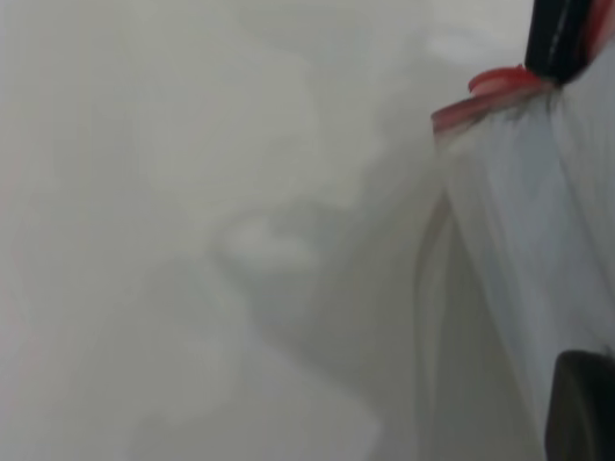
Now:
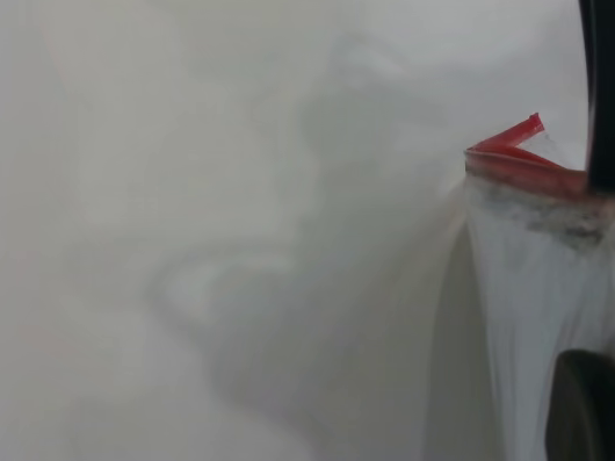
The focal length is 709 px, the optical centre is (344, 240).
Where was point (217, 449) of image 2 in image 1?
[318, 388]
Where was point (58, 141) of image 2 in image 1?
[162, 113]
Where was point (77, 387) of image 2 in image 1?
[187, 331]
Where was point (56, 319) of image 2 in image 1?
[166, 271]
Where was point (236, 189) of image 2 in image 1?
[327, 153]
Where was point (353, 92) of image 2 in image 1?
[438, 59]
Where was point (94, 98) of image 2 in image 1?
[193, 74]
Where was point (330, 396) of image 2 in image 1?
[424, 342]
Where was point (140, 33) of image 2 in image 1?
[233, 13]
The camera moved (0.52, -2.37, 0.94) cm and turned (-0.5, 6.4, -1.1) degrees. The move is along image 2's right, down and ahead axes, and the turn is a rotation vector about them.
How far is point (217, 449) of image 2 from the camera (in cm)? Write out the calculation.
Match in image 1: (318, 388)
Lens distortion: small
With the camera's turn undone = (318, 388) rotated by (0.5, -6.4, 1.1) degrees = (235, 382)
Shift in y = 382 - 449 = -67 px
Pixels from centre = 382 - 240 = 142 px
Depth = (focal length · move down - pixels from centre · move ahead) / shift = (709 · (-2.37) - 142 · 0.94) / (-67) = (-1680.33 - 133.48) / (-67) = -1813.81 / (-67) = 27.1 cm
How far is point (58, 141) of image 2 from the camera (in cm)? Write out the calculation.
Match in image 1: (162, 113)
Lens distortion: small
With the camera's turn undone = (162, 113) rotated by (0.5, -6.4, 1.1) degrees = (77, 98)
Shift in y = 98 - 141 = -43 px
Pixels from centre = 98 - 240 = -142 px
Depth = (focal length · move down - pixels from centre · move ahead) / shift = (709 · (-2.37) - (-142) · 0.94) / (-43) = (-1680.33 - (-133.48)) / (-43) = -1546.85 / (-43) = 36.0 cm
